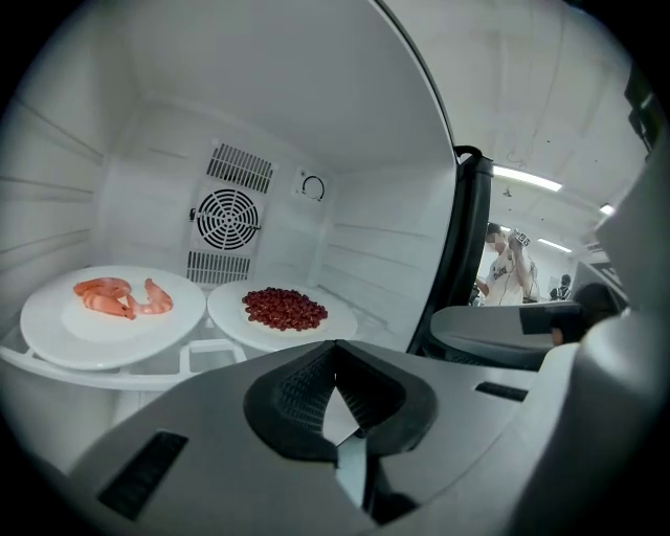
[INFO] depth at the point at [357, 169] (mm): 235
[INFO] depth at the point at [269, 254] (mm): 236
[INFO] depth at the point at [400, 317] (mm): 189
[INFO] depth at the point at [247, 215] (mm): 197
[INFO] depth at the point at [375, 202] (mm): 225
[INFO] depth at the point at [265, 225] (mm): 220
